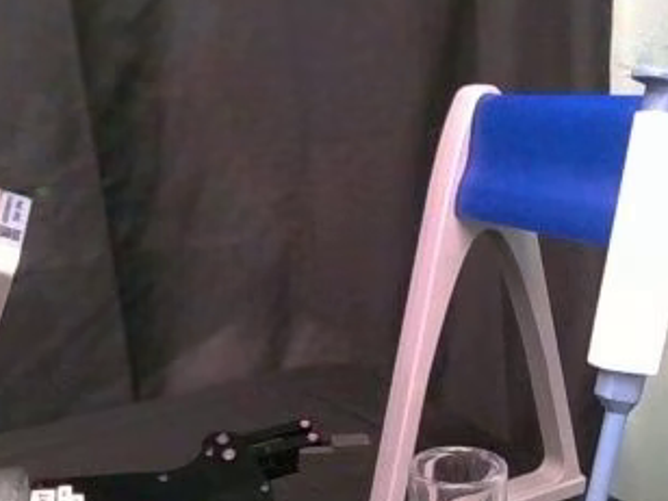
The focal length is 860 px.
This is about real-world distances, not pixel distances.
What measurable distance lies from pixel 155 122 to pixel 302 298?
22.5 cm

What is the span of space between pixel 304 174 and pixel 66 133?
222mm

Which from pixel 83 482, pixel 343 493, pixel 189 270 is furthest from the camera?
pixel 189 270

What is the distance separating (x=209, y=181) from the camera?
798 millimetres

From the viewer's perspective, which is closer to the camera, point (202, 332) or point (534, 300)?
point (534, 300)

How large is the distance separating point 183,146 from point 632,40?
0.459m

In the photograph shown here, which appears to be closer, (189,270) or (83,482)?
(83,482)

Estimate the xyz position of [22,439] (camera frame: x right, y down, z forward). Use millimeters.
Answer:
(-265, 162, 736)

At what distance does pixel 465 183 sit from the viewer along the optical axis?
0.487m

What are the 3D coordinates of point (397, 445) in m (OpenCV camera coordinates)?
(0.039, 0.119, 0.510)

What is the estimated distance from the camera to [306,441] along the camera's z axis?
396 millimetres

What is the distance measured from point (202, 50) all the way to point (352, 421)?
1.145ft

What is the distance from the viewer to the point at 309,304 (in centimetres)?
87.1

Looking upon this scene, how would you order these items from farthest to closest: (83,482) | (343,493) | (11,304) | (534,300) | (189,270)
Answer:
1. (189,270)
2. (11,304)
3. (343,493)
4. (534,300)
5. (83,482)

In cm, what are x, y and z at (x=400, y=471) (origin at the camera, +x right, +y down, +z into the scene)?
(4.1, 13.6, 51.3)

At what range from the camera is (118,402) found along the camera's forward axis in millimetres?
794

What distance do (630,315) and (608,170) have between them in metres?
0.088

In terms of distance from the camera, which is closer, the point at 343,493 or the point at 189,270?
the point at 343,493

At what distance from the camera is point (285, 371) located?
0.866m

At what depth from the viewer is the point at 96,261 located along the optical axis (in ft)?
2.478

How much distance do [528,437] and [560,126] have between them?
55.4cm

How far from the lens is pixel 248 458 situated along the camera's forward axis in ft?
1.247

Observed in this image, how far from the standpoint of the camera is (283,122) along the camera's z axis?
816 millimetres
